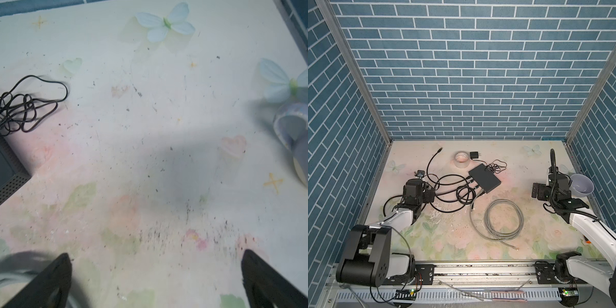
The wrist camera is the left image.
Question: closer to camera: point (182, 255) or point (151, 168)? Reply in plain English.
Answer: Looks like point (182, 255).

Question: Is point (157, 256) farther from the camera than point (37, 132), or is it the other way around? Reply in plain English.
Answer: Point (37, 132), by depth.

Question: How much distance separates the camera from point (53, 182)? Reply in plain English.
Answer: About 239 millimetres from the camera.

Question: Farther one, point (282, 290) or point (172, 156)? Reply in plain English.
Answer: The more distant is point (172, 156).

